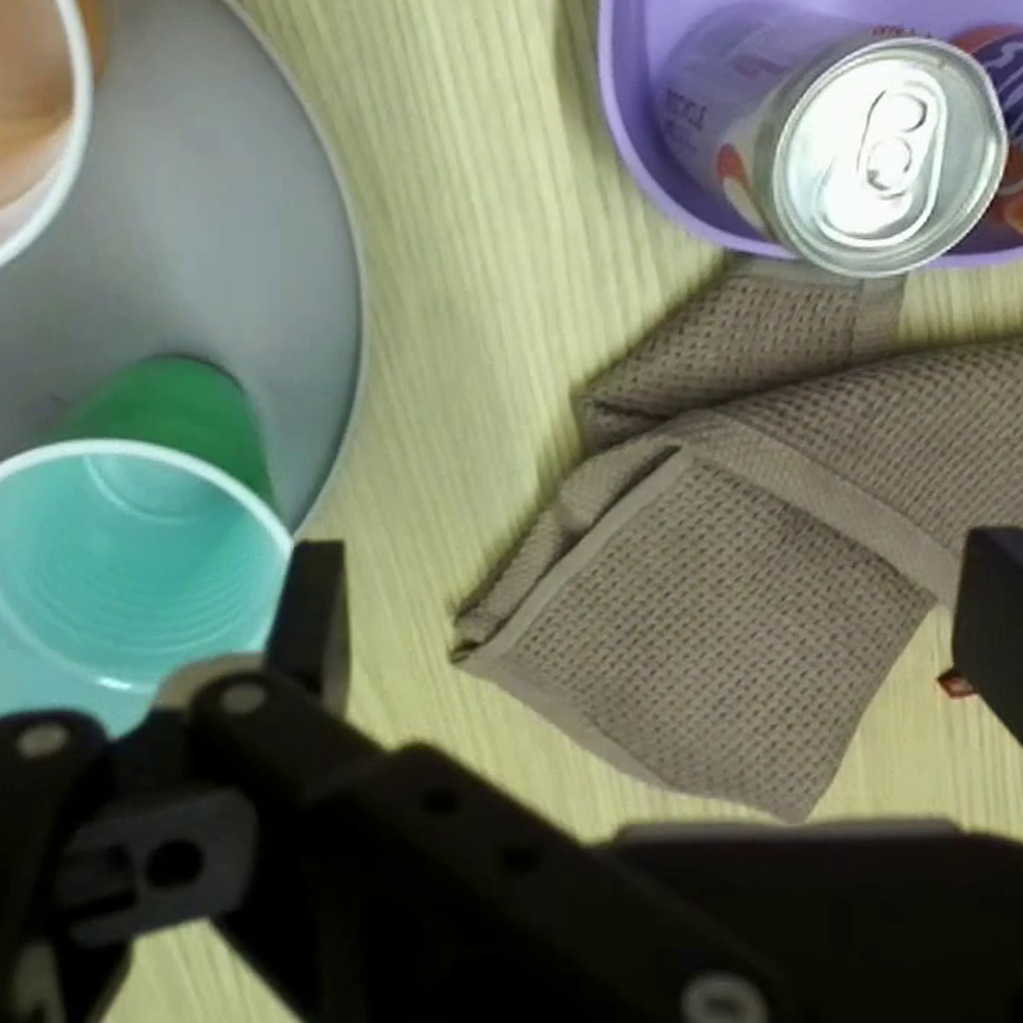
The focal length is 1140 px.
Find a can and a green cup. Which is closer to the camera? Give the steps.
Can: pixel (827, 111), depth ≈ 26.0 cm
Green cup: pixel (109, 551), depth ≈ 34.3 cm
Comparison: 26.0 < 34.3
Closer to the camera: can
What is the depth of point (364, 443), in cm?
39.3
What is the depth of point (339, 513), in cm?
40.2
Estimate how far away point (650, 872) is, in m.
0.092
